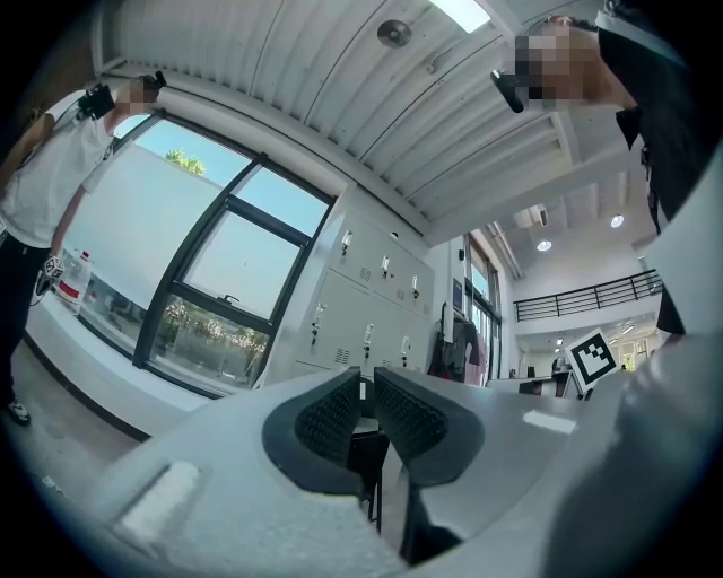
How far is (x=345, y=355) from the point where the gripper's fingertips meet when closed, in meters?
0.718

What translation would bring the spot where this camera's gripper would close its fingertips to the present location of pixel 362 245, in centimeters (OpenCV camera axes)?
(-1.4, -27.4, 84.8)

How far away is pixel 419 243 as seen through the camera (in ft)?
6.994

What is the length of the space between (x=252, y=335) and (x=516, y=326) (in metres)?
7.266

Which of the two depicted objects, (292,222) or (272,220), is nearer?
(272,220)

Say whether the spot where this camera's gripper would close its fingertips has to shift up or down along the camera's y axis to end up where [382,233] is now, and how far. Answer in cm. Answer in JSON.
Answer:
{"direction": "up", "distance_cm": 38.6}

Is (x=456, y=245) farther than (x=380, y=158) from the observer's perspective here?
Yes

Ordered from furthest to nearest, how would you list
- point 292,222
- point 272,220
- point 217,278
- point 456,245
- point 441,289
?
1. point 456,245
2. point 441,289
3. point 292,222
4. point 272,220
5. point 217,278

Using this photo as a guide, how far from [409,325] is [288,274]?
3.463ft

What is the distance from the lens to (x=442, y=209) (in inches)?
76.04

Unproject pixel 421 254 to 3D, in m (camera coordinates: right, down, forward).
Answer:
(0.753, -0.378, 2.104)

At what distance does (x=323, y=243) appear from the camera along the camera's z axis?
1079 millimetres

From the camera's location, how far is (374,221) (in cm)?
175.1

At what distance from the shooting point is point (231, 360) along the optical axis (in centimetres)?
103.7

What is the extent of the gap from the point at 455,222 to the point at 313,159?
170.0 centimetres

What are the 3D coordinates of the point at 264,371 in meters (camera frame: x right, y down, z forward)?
(-0.586, 0.527, 0.873)

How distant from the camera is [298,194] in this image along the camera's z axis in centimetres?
163.3

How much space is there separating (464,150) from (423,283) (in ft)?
4.488

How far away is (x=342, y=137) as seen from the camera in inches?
56.05

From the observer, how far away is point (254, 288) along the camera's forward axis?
1228mm

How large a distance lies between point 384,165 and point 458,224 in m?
1.062

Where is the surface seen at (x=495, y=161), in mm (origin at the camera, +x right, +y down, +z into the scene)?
(1286, -1191, 1198)

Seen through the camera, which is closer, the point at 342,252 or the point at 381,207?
the point at 342,252

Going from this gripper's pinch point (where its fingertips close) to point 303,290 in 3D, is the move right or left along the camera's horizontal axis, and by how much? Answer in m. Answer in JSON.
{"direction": "left", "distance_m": 0.351}

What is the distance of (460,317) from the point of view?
6.141 feet

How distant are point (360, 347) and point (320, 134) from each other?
6.582ft

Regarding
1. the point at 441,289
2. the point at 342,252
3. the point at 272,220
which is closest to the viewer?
the point at 342,252
